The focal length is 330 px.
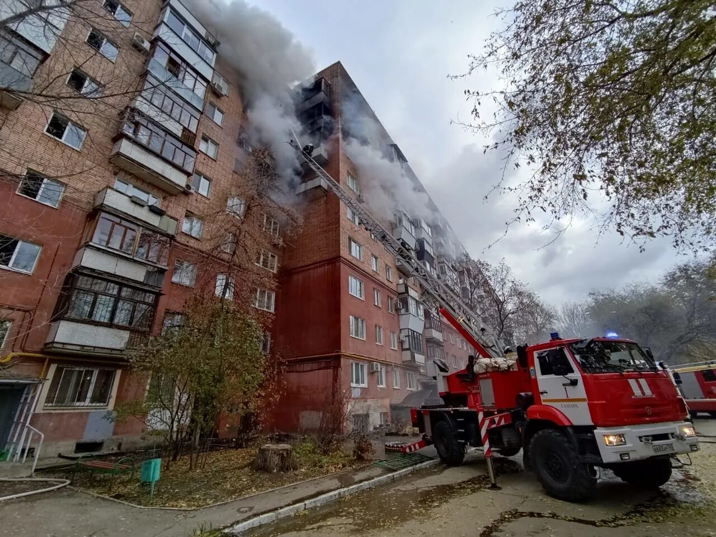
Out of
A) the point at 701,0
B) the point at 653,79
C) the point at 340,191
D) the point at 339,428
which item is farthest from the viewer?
the point at 340,191

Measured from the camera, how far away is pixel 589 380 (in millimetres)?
6340

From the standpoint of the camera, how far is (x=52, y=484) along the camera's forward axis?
7.81 meters

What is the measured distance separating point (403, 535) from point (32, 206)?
52.0 feet

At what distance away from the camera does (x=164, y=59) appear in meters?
17.8

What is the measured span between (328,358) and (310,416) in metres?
2.92

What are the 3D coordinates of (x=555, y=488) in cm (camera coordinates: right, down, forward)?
(374, 415, 626)

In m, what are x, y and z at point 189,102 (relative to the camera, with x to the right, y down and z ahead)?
(-9.40, -9.28, 18.47)

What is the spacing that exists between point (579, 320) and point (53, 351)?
73.0m

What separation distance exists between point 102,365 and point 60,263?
4.20m

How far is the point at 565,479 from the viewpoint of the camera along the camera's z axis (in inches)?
245

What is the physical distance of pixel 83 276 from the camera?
12.6 meters

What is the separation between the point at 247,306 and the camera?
1361cm

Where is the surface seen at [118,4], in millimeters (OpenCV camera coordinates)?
(-12290, -13552, 16984)

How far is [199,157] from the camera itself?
765 inches

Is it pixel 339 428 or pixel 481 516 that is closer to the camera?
pixel 481 516

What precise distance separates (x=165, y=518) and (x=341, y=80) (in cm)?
2777

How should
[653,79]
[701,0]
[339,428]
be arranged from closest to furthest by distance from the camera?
1. [701,0]
2. [653,79]
3. [339,428]

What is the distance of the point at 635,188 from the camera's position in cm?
650

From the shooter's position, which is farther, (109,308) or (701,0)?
(109,308)

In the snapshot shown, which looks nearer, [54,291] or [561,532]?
[561,532]

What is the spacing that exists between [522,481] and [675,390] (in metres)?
3.72

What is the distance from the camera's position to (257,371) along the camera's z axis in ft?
35.0
